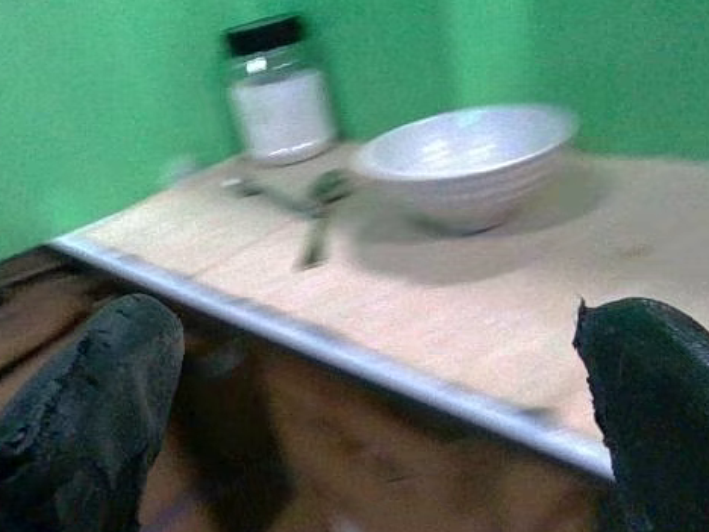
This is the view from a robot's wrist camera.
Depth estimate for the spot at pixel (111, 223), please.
66.8 centimeters
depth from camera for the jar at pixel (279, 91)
69.1 centimeters
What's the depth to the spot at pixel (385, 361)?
33.4 centimeters
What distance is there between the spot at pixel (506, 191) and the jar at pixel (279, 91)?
36.6 centimeters
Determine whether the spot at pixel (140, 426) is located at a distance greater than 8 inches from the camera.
No
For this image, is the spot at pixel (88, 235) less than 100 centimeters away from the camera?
Yes
